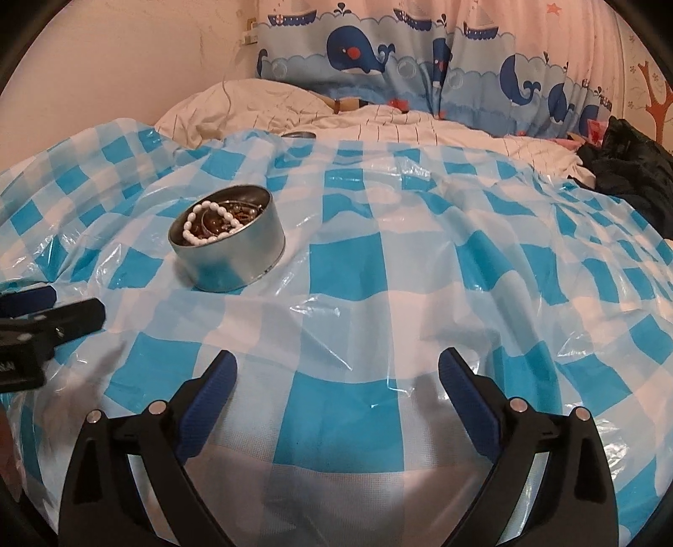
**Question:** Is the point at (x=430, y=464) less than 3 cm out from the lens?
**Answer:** Nope.

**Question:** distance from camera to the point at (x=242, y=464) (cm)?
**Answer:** Approximately 8.5 cm.

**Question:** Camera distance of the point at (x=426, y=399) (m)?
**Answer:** It's about 0.112 m away.

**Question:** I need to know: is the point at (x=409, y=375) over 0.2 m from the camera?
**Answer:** Nope.

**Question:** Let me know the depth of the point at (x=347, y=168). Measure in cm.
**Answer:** Looks like 36.5 cm.

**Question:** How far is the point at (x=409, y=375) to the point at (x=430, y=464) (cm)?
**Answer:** Around 5.1 cm, point to point.

